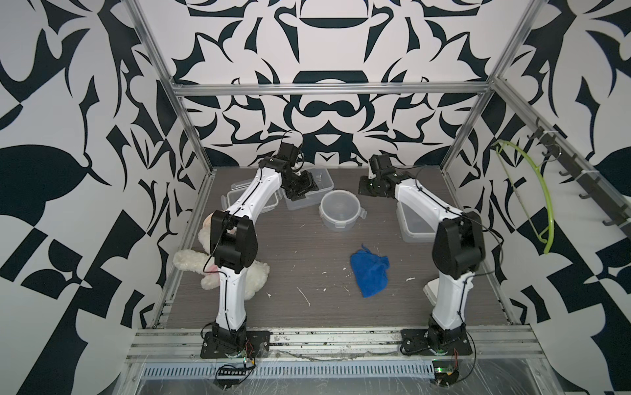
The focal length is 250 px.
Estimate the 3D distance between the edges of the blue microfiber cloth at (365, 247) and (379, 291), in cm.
16.3
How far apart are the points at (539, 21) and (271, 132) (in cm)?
98.6
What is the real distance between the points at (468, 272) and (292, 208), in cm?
68.3
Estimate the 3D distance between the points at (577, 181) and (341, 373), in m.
0.793
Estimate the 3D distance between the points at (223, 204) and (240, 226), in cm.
57.5
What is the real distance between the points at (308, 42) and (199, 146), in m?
0.663
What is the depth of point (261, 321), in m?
0.805
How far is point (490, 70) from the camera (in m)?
0.912
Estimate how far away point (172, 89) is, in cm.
92.9
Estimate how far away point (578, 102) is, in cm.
64.1
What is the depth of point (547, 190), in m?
0.693
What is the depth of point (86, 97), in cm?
60.2
